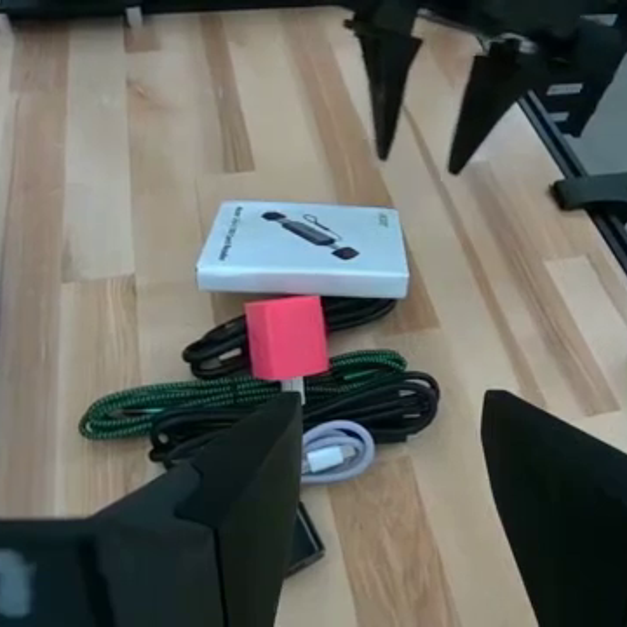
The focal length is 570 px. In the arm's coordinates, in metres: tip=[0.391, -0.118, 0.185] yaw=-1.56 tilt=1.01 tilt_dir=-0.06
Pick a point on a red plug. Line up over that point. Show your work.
Red plug: pixel (286, 331)
Going straight down, the gripper lands at: (331, 612)
Offset right in the picture ≈ -0.028 m
Offset up in the picture ≈ 0.112 m
Picture right, in the arm's axes = (cos(yaw), sin(yaw)) = (cos(-1.56), sin(-1.56)) = (0.011, -1.000)
Picture up, in the arm's axes = (-sin(yaw), cos(yaw)) = (1.000, 0.011)
Move = offset right * picture right + offset up * picture up = -0.028 * (0.011, -1.000) + 0.112 * (1.000, 0.011) = (0.112, 0.029) m
New position = tip + move = (0.391, -0.118) + (0.112, 0.029) = (0.503, -0.089) m
Length of the move = sqrt(0.112^2 + 0.029^2) = 0.116 m
Lined up to begin with (within 0.02 m)? 0.116 >= 0.02, so no
